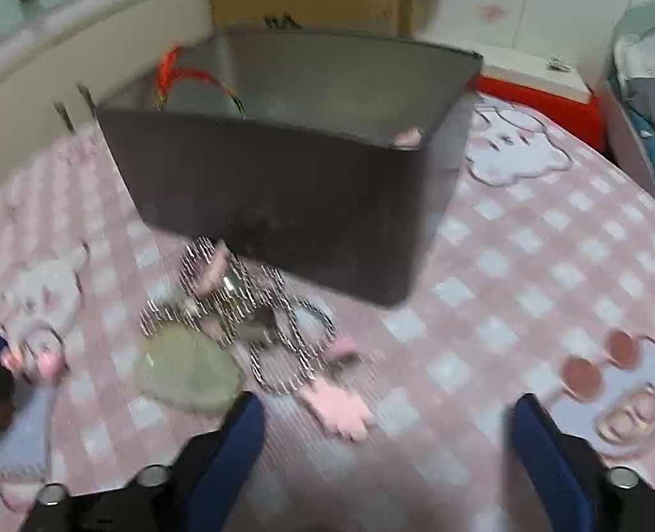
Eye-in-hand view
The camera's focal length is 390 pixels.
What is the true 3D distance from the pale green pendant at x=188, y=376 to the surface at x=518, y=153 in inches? 7.9
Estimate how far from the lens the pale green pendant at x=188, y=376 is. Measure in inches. 5.0
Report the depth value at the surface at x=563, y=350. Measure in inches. 4.9
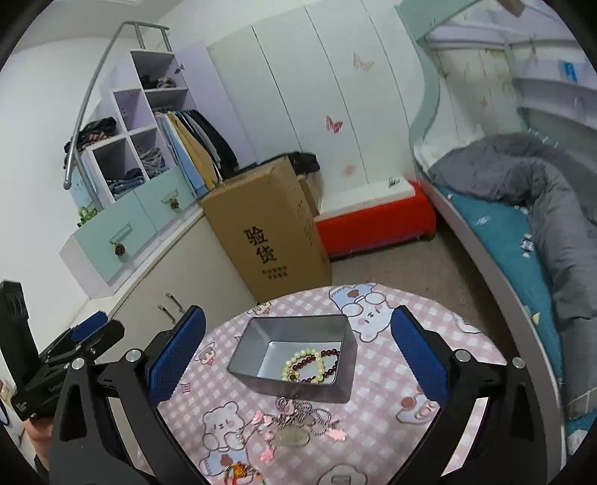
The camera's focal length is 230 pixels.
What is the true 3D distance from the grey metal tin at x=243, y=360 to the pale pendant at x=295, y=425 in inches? 4.5
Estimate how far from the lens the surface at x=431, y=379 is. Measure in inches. 2.5
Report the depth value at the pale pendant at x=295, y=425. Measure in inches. 8.4
